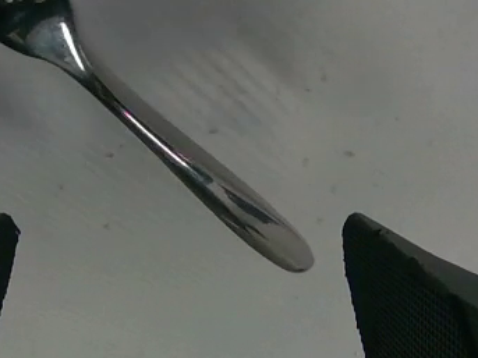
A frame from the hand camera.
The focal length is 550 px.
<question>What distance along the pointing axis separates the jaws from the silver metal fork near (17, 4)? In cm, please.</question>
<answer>Around 5.4 cm forward.</answer>
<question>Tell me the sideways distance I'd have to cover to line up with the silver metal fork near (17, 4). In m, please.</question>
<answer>Close to 0.043 m to the left.</answer>
